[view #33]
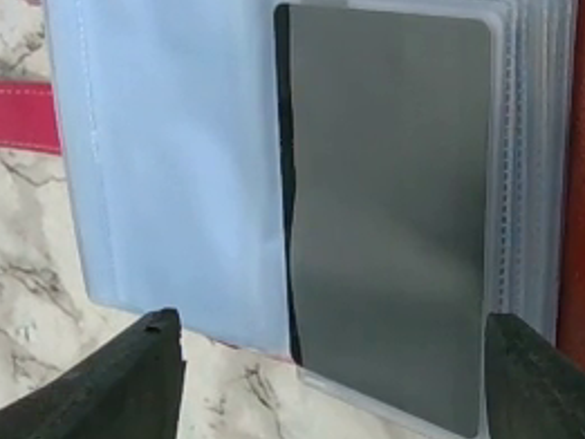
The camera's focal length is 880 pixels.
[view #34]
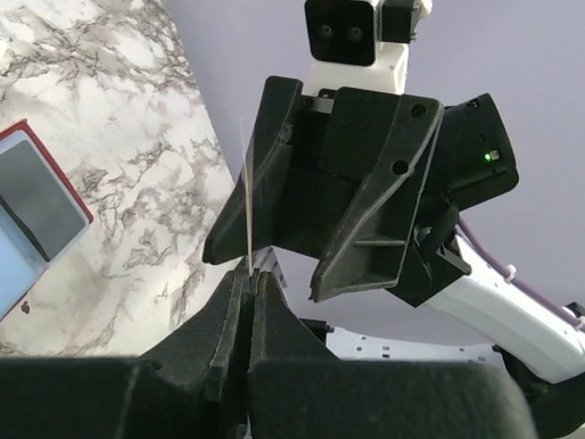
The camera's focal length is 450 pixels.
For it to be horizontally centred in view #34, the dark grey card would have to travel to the right.
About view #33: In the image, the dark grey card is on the right.
